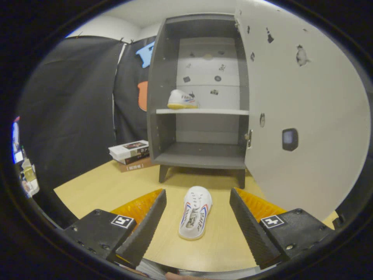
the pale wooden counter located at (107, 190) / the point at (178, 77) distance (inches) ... 29
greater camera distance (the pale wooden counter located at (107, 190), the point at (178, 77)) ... point at (178, 77)
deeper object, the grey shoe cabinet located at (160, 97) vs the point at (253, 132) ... grey shoe cabinet located at (160, 97)
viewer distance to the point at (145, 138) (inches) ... 39
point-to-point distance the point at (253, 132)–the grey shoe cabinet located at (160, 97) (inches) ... 15
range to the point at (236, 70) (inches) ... 22
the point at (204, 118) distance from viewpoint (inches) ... 25
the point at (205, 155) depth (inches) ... 20
